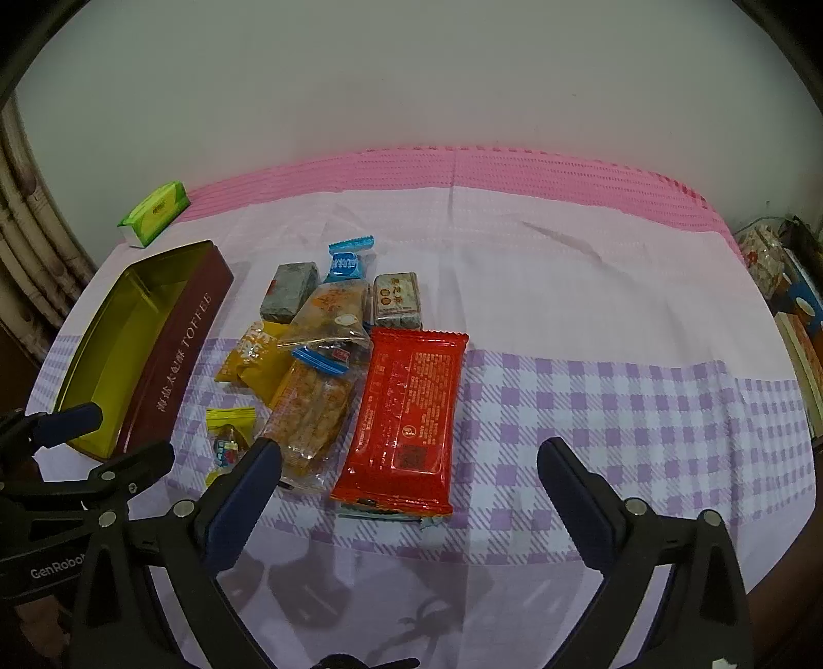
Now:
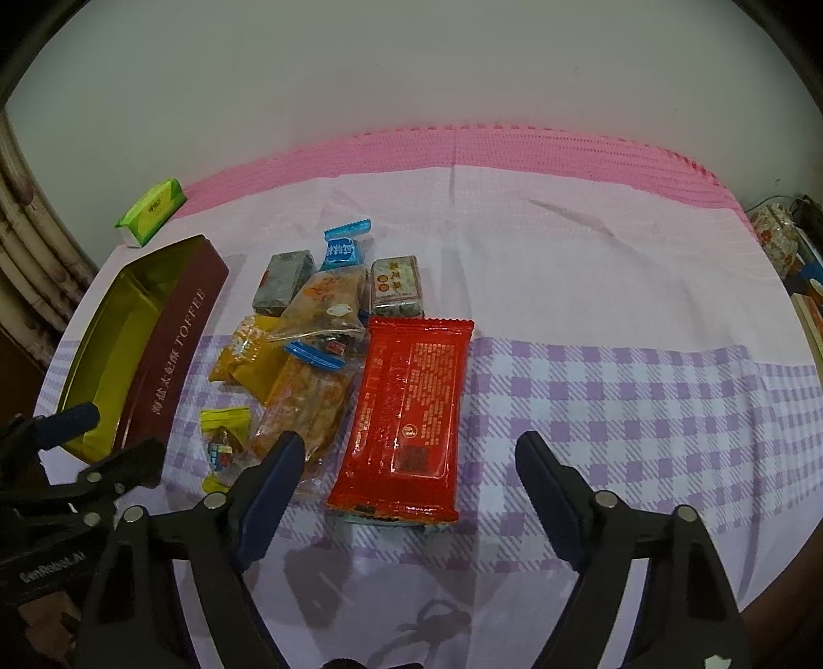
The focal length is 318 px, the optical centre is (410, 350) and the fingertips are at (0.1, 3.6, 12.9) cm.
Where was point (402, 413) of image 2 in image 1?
[402, 416]
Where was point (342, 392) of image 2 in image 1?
[345, 396]
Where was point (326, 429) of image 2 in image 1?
[330, 429]
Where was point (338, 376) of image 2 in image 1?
[342, 381]
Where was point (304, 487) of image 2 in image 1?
[307, 483]
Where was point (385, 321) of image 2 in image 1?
[386, 332]
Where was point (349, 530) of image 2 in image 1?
[349, 524]
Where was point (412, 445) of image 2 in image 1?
[411, 445]
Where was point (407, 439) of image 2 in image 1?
[406, 439]
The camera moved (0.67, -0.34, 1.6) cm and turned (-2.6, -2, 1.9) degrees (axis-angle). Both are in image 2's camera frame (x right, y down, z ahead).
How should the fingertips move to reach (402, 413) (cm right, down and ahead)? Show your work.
Same point in image 1: (402, 416)
Lens distortion: small
Without the rotation = (402, 416) rotated by (2.6, 2, -1.9) degrees = (415, 401)
Disparity in x = 415 - 402 = 13 px
Pixels from centre = 415 - 410 = 5 px
Depth = (focal length × move right - pixels from centre × move ahead) / disparity = (318 × 0.67 - 5 × 1.6) / 13 = (213.06 - 8) / 13 = 205.06 / 13 = 15.8 cm
Right of the camera = (x - centre x) × depth / focal length = (402 - 410) × 15.8 / 318 = -0.4 cm
Down from the camera = (y - centre y) × depth / focal length = (413 - 350) × 15.8 / 318 = 3.1 cm
Offset = (right, down, depth) - fingertips = (-0.4, 3.1, 15.8) - (0.1, 3.6, 12.9) = (-0.5, -0.5, 2.9) cm
Between the fingers? no
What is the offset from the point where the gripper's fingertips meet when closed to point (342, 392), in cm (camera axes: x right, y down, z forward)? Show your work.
Same point in image 1: (345, 396)
Lens distortion: small
Without the rotation = (345, 396) rotated by (2.6, 2, -1.9) degrees = (358, 383)
Disparity in x = 358 - 342 = 16 px
Pixels from centre = 358 - 410 = -52 px
Depth = (focal length × move right - pixels from centre × move ahead) / disparity = (318 × 0.67 - (-52) × 1.6) / 16 = (213.06 - (-83.2)) / 16 = 296.26 / 16 = 18.5 cm
Right of the camera = (x - centre x) × depth / focal length = (342 - 410) × 18.5 / 318 = -4.0 cm
Down from the camera = (y - centre y) × depth / focal length = (392 - 350) × 18.5 / 318 = 2.4 cm
Offset = (right, down, depth) - fingertips = (-4.0, 2.4, 18.5) - (0.1, 3.6, 12.9) = (-4.1, -1.2, 5.6) cm
Between the fingers? no
